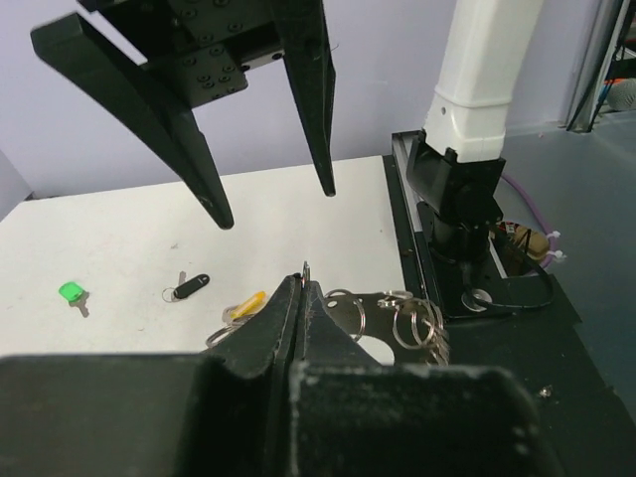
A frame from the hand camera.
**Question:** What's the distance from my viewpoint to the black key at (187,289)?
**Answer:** Maybe 49.3 centimeters.

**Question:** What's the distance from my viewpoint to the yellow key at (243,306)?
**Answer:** Maybe 44.7 centimeters.

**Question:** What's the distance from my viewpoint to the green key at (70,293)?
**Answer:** Maybe 52.3 centimeters.

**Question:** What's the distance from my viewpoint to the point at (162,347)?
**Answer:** Maybe 43.8 centimeters.

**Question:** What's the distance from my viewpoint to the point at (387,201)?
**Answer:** Maybe 56.9 centimeters.

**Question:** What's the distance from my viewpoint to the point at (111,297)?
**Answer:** Maybe 51.1 centimeters.

